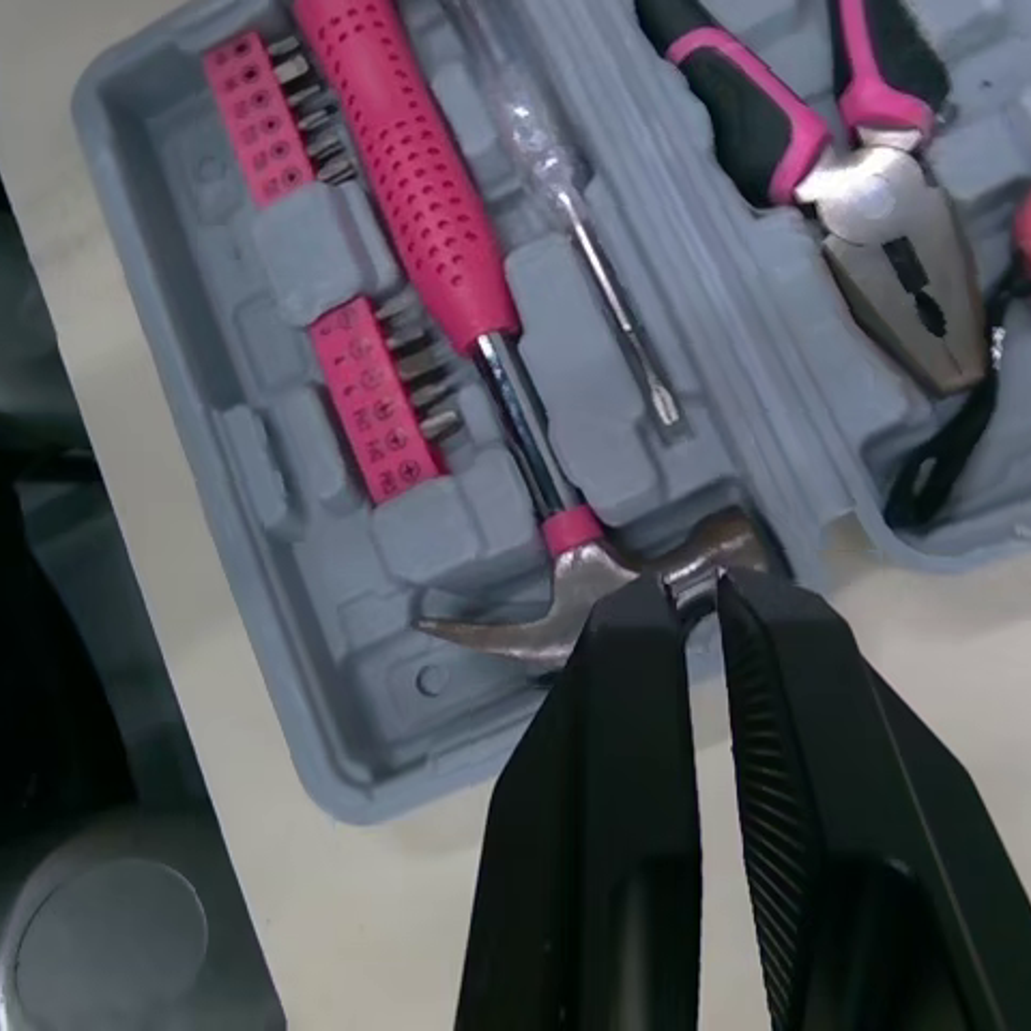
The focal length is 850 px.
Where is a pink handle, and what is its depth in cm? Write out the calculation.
Pixel: (428, 198)
Opposite edges: (370, 183), (457, 146)
Span in pixels = √((457 - 370)² + (183 - 146)²) = 95 px
Actual span ≈ 2.2 cm
Distance from the camera = focal length × actual span / span in pixels = 850 × 2.2 / 95 = 19.7 cm
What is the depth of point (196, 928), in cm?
27.0
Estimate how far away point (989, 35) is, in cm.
17.7
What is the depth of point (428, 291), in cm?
19.1
